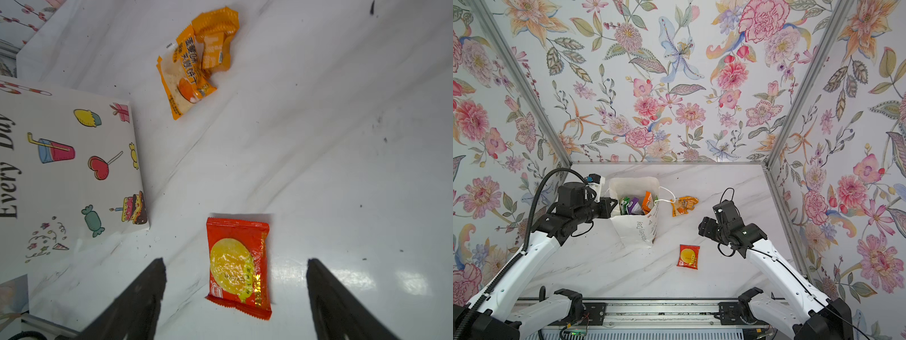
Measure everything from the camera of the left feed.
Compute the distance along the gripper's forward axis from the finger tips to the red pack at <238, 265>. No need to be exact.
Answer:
0.09 m
